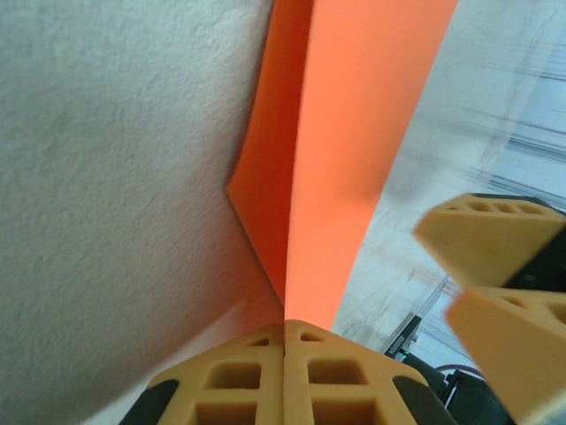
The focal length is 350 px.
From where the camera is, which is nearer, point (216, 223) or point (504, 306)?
point (216, 223)

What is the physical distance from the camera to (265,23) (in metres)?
0.069

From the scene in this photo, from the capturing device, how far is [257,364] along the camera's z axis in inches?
2.77

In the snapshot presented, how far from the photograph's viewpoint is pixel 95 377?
0.072m

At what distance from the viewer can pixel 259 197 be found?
0.083 m

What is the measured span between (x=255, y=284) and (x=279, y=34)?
71mm

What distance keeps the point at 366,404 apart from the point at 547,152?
2.148ft

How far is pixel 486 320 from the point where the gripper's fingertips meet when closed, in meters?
0.065

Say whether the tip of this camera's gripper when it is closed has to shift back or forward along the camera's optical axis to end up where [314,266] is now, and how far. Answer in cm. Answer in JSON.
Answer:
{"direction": "forward", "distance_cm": 4.0}

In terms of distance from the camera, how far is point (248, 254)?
99 millimetres

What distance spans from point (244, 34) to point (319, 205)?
6.4 centimetres

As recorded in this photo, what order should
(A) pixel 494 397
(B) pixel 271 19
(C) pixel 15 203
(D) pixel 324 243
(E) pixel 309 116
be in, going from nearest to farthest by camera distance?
(C) pixel 15 203, (B) pixel 271 19, (E) pixel 309 116, (D) pixel 324 243, (A) pixel 494 397

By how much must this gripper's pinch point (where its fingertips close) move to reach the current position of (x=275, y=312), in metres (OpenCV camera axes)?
(-0.002, 0.004, 0.034)

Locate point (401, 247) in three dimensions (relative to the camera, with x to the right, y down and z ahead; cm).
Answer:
(8.9, 2.7, 24.9)

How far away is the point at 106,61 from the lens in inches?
1.94

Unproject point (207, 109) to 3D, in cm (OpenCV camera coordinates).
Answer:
(-1.4, -1.9, 6.7)

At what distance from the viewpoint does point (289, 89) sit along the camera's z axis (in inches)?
2.97

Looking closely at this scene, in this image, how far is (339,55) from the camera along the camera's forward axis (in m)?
0.091

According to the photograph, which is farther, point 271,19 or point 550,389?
point 550,389

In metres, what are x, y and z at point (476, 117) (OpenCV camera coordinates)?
(0.155, -0.073, 0.269)

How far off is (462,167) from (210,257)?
29.1 cm

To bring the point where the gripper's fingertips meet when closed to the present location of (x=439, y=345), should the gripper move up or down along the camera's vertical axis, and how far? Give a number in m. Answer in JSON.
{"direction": "down", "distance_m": 0.253}

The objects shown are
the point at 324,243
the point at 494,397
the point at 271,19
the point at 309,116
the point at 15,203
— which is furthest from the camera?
the point at 494,397

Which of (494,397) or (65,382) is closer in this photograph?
(65,382)

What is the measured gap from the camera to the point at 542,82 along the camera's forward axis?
0.532 meters

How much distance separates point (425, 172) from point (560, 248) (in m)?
0.082

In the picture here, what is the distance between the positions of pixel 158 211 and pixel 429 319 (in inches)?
30.32
